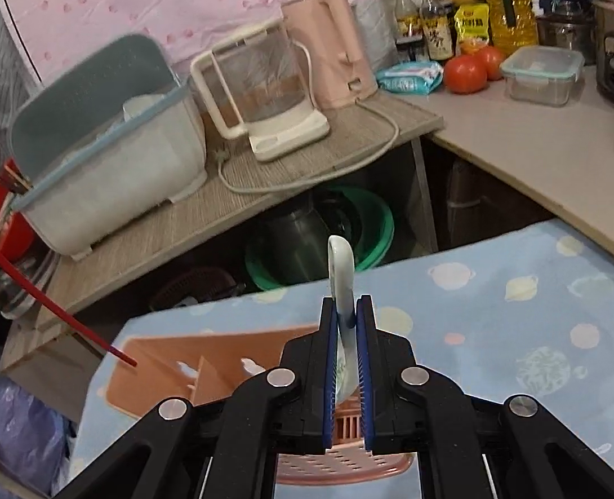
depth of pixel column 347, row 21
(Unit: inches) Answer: around 20.1 in
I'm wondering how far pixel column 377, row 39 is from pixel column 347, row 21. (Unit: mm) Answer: around 324 mm
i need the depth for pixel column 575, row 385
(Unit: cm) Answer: around 21.2 cm
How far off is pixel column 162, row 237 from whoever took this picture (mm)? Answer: around 520 mm
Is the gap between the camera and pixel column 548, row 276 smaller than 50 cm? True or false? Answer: true
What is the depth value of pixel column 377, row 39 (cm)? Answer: around 77.5 cm
